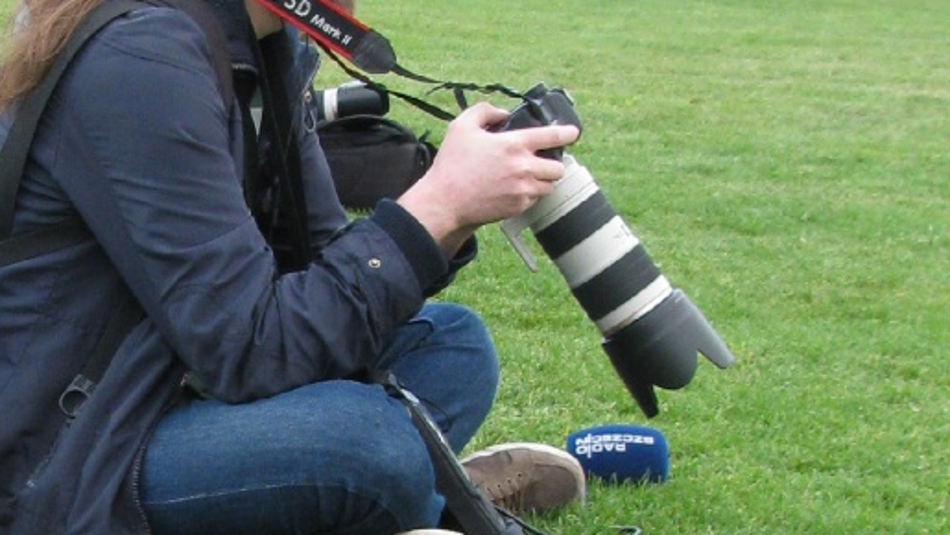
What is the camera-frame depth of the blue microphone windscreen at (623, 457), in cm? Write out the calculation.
Opposite edges: (566, 449), (669, 449)
Real size across the view ≈ 21.8 cm
Apparent size = 669 - 566 = 103 px
Focal length ≈ 1730 px
Depth = focal length * real size / apparent size = 1730 * 21.8 / 103 = 366.2 cm
